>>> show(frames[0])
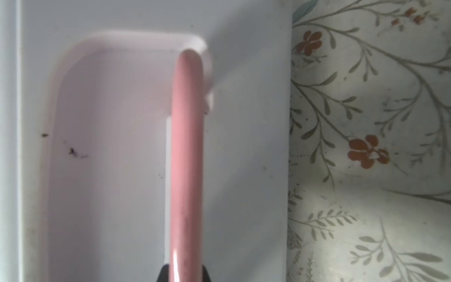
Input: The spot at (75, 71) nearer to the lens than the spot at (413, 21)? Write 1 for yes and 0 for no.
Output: 1
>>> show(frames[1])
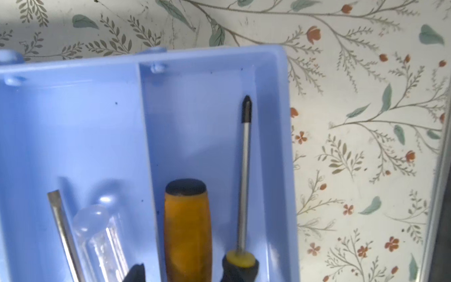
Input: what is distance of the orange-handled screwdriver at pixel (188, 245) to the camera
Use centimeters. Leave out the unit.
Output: 9.0
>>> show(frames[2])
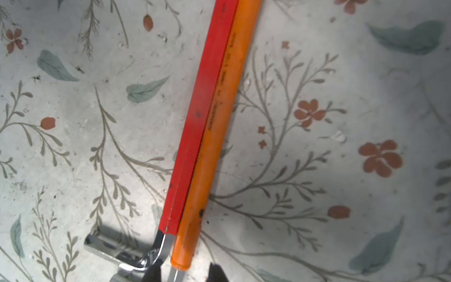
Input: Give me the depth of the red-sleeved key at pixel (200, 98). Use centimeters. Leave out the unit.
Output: 11.0
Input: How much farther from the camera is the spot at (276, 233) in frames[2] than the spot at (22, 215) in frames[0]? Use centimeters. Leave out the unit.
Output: 5.8
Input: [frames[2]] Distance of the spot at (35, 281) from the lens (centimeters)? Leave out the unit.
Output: 13.0
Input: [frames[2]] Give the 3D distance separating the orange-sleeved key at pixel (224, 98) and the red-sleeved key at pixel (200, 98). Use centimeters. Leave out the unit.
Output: 1.2
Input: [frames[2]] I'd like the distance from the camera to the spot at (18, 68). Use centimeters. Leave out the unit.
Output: 12.4
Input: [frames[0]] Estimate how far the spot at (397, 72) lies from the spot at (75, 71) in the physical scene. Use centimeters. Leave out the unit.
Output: 16.0
